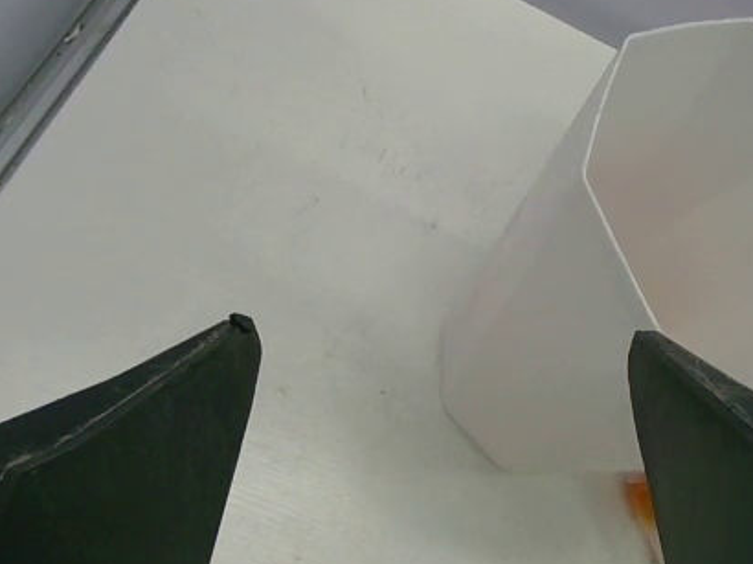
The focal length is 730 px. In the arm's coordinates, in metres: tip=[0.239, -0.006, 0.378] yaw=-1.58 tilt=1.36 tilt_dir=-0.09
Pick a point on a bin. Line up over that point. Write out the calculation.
Bin: at (542, 344)
Spot straight below the gripper: (257, 522)
Offset right in the picture: about 0.107 m
Offset up in the picture: about 0.070 m
Picture right, in the arm's axes = (cos(yaw), sin(yaw)) = (cos(-1.58), sin(-1.58)) = (-0.009, -1.000)
Picture up, in the arm's axes = (-sin(yaw), cos(yaw)) = (1.000, -0.009)
Move = offset right * picture right + offset up * picture up = 0.107 * (-0.009, -1.000) + 0.070 * (1.000, -0.009) = (0.069, -0.108) m
New position = tip + move = (0.239, -0.006) + (0.069, -0.108) = (0.308, -0.114) m
Distance to move = sqrt(0.069^2 + (-0.108)^2) = 0.128 m
Lined up before the move (within 0.02 m)? 0.128 >= 0.02, so no
